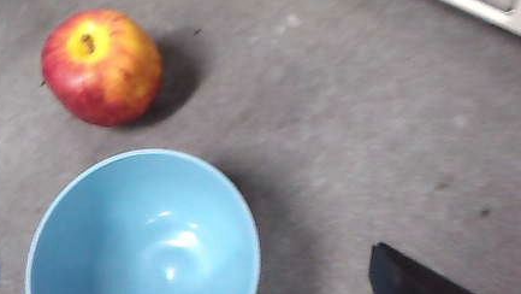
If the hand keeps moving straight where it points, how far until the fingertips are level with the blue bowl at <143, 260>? Around 16.7 centimetres forward.
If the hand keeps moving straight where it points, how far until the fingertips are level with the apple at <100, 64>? Around 21.5 centimetres forward.
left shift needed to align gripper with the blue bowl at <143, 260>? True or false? True.
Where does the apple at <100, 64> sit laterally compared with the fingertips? Should be 5.1 centimetres left.
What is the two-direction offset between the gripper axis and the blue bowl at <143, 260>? Move the gripper 2.4 centimetres left and 11.5 centimetres down.
